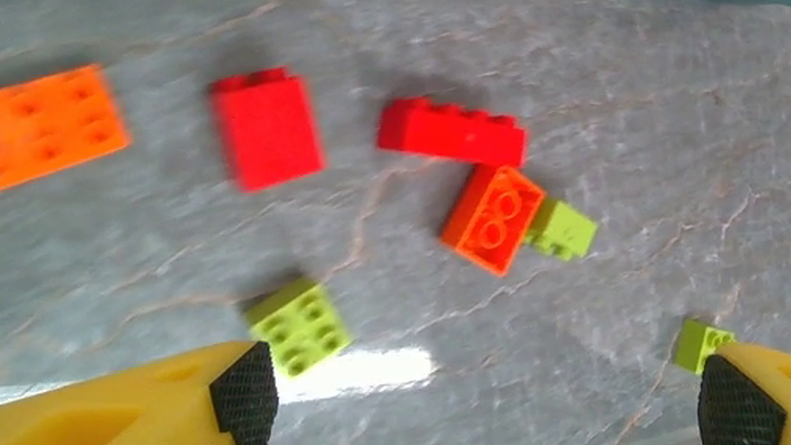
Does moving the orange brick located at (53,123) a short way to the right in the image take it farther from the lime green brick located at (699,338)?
no
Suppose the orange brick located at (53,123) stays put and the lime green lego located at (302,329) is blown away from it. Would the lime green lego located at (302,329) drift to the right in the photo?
yes
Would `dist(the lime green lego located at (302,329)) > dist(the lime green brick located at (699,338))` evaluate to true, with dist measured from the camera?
no
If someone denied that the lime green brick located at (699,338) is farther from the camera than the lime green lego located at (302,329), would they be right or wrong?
wrong
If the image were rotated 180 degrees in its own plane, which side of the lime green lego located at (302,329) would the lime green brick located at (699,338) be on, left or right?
left
